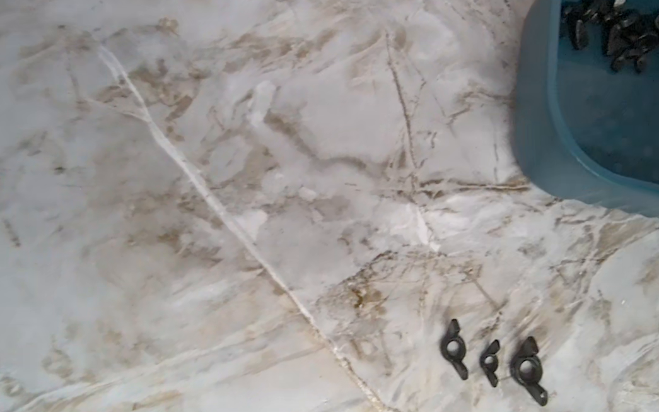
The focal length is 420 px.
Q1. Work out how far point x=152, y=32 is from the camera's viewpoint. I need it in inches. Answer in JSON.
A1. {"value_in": 11.6}

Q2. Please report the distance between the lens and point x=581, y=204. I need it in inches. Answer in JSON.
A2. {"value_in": 11.2}

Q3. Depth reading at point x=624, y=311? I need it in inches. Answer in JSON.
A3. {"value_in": 10.5}

